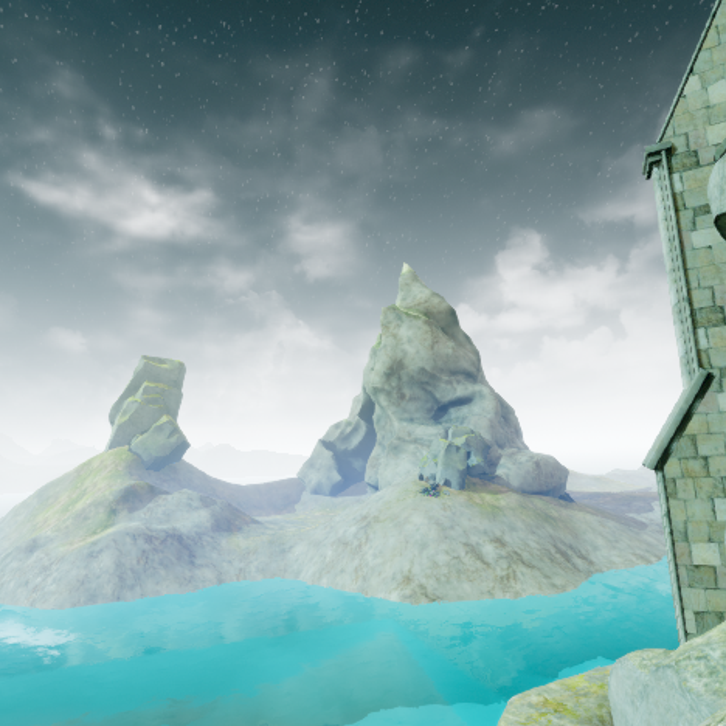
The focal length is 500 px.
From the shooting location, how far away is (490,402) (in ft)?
177

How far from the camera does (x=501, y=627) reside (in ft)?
99.0

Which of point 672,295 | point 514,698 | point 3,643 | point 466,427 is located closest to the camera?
point 672,295

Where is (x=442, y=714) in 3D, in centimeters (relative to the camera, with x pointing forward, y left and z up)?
(1941, -317, -1414)

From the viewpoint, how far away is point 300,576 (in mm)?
39238

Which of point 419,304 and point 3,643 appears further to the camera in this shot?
point 419,304

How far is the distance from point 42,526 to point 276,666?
39.4 metres

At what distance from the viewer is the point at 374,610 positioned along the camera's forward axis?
3227 cm

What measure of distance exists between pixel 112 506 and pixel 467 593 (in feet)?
108

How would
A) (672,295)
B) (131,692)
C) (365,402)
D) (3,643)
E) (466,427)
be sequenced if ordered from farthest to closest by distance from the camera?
1. (365,402)
2. (466,427)
3. (3,643)
4. (131,692)
5. (672,295)

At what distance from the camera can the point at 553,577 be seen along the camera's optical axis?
34.4m

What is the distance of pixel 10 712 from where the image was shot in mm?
26023

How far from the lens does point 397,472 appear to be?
4807 cm

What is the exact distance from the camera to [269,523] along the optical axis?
53.6m

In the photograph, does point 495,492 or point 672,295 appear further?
point 495,492

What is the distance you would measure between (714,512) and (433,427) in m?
42.3

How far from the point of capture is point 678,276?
34.8 ft

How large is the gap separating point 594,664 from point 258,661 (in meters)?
18.5

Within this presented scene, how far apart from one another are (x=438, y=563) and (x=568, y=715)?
17745mm

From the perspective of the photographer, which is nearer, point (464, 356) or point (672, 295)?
point (672, 295)

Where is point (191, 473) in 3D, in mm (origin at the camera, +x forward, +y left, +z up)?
(66271, 23757, -15425)

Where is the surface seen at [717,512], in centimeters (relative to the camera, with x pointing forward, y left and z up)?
(969, -666, -286)

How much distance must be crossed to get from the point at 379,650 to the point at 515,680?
25.4ft
